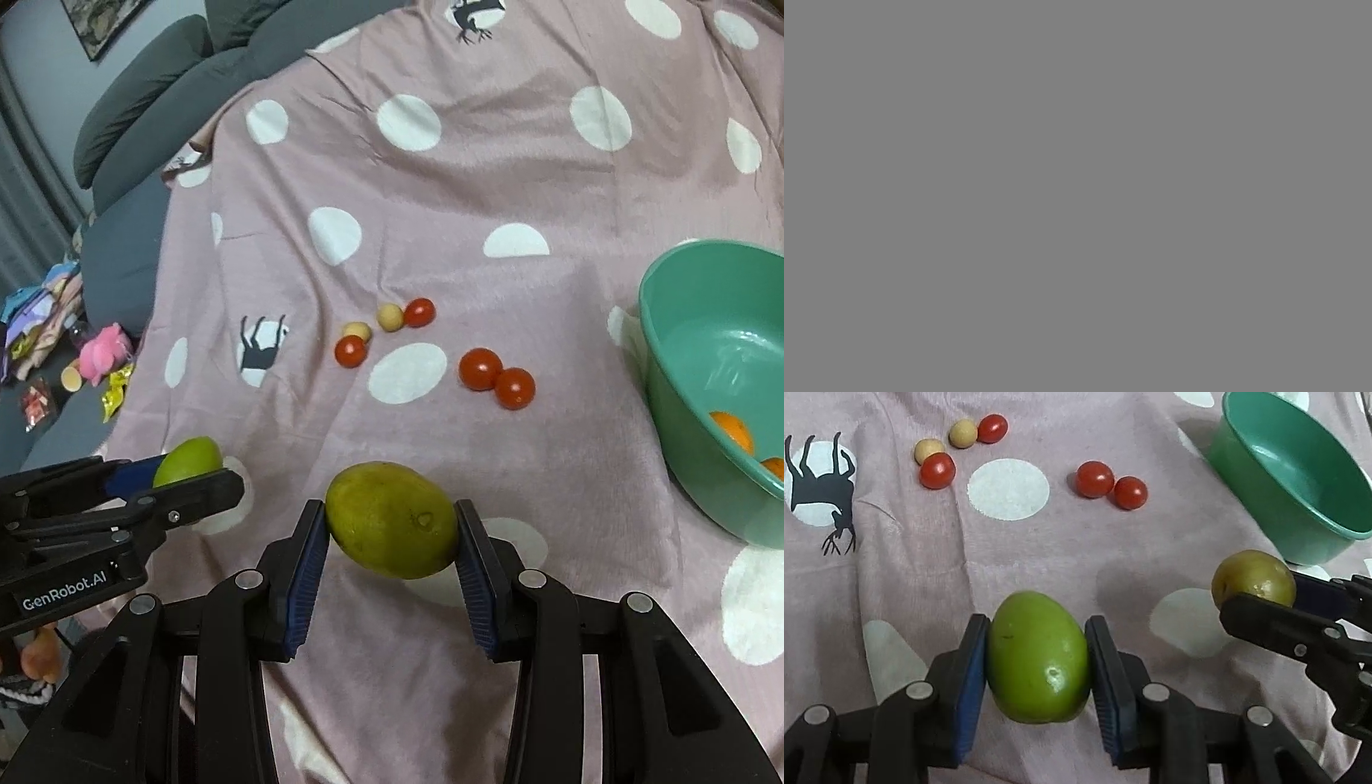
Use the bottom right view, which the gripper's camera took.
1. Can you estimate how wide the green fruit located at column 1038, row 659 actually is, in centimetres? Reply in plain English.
The true width of the green fruit located at column 1038, row 659 is 3.2cm.
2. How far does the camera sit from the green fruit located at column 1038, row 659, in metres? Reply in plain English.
Looking through the camera, the green fruit located at column 1038, row 659 is about 0.093m away.
